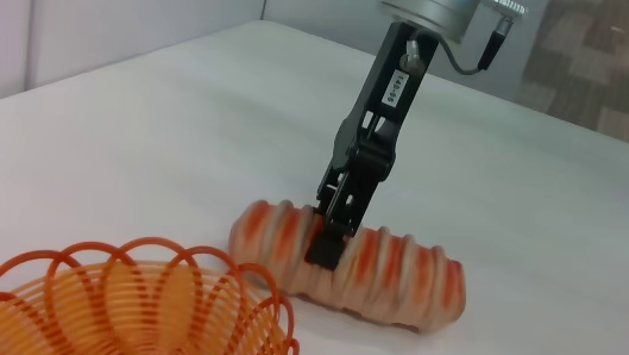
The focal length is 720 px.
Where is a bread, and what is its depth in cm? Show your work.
Pixel: (389, 279)
Endpoints: (232, 227), (464, 301)
Span in pixels = √((464 - 232)² + (301 - 227)²) = 244 px
Actual span ≈ 13.8 cm
Distance from the camera = focal length · actual span / span in pixels = 720 · 13.8 / 244 = 40.7 cm
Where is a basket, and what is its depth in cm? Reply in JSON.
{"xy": [117, 317], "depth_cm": 34.5}
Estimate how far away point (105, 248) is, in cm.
35.0
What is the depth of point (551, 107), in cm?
295.8
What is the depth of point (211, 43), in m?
0.803
